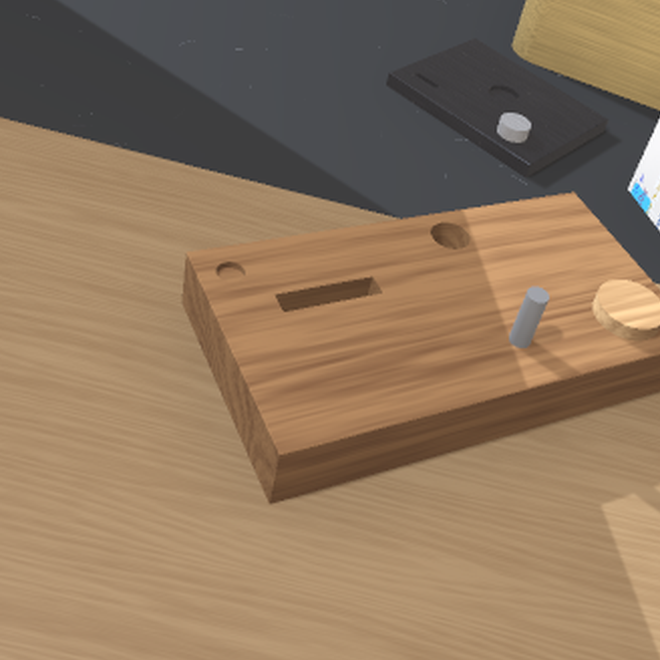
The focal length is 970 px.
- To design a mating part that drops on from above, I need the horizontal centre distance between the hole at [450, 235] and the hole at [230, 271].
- 0.11m.
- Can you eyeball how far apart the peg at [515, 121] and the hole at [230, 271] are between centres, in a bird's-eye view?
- 0.24m.
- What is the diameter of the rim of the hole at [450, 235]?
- 0.02m.
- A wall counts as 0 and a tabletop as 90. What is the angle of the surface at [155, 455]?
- 90°.
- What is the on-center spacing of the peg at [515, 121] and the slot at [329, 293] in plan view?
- 0.22m.
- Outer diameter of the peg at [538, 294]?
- 0.01m.
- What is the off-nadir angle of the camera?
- 45°.
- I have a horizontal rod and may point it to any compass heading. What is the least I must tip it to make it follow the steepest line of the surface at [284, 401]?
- 0°.
